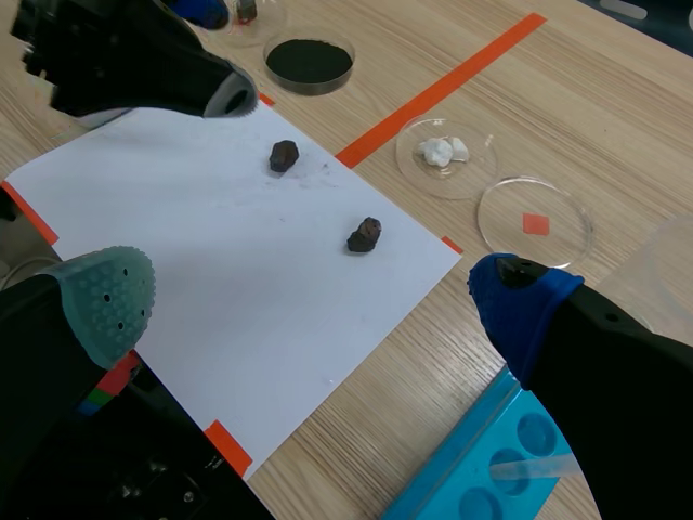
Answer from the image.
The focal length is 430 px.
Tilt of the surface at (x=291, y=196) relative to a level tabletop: 0°
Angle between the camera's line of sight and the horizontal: 62°
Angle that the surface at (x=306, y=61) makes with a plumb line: 88°
